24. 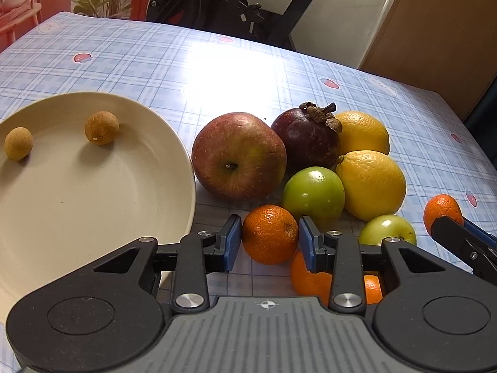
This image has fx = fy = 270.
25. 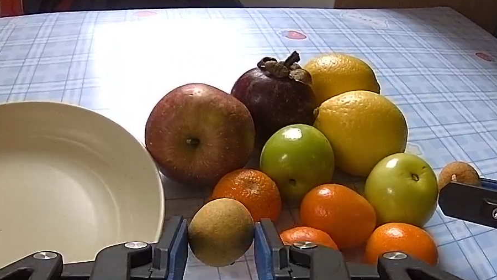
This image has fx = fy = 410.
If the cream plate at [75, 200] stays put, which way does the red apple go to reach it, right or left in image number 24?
Left
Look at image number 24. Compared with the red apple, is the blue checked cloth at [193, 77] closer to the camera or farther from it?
Farther
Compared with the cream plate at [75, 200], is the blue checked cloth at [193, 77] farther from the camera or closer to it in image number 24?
Farther
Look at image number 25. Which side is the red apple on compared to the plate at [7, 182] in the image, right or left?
Right
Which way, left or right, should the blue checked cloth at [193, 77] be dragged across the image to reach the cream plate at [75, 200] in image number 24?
Left
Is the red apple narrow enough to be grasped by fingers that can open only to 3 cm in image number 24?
No
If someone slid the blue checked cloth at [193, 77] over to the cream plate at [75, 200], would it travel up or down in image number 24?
Down
